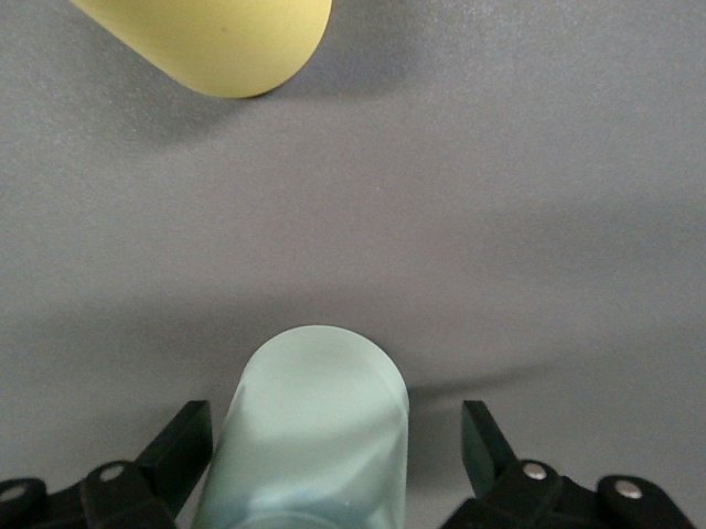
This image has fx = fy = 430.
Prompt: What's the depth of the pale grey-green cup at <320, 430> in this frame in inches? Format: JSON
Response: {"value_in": 4.9}

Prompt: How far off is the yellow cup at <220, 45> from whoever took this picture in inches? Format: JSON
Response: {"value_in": 4.5}

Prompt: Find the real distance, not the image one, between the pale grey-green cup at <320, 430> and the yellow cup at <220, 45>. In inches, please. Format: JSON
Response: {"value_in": 4.4}

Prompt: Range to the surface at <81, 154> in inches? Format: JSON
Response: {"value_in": 6.5}

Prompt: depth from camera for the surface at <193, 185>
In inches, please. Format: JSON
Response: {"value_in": 6.6}

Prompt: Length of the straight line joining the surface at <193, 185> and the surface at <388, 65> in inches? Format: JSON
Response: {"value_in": 3.5}

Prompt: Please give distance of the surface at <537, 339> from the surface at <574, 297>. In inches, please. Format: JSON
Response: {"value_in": 0.9}

